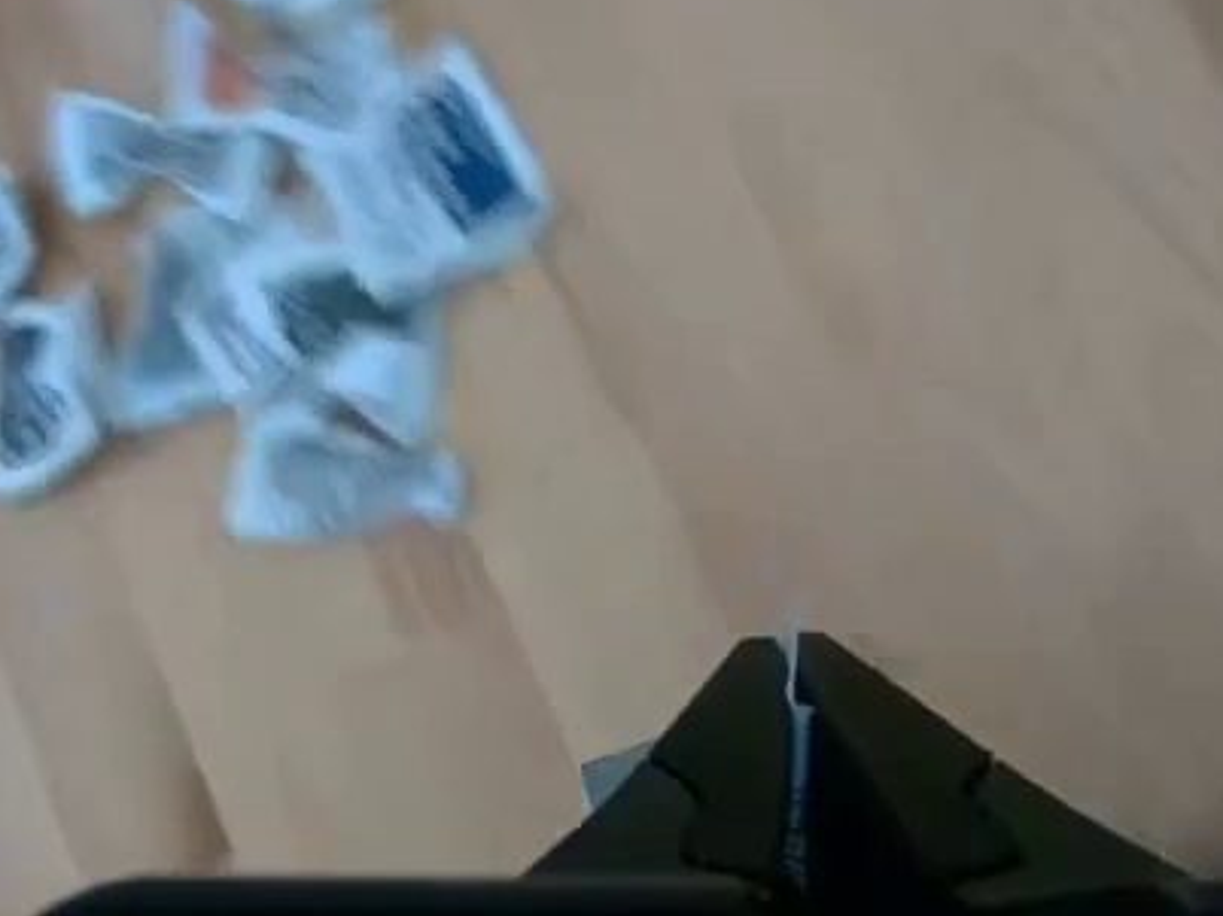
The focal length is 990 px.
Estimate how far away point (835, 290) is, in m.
0.212
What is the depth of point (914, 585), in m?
0.207
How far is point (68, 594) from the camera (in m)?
0.260
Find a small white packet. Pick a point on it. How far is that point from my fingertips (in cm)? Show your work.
Where the fingertips would meet: pixel (779, 669), depth ≈ 10.9 cm
Small white packet: pixel (41, 366), depth ≈ 25.4 cm
Forward = object depth - fingertip depth = 25.4 - 10.9 = 14.5 cm
Right of the fingertips ≈ -17.7 cm
Down from the fingertips ≈ -5.4 cm
Distance = √(forward² + right² + down²) = √(14.5² + (-17.7)² + (-5.4)²) = 23.5 cm
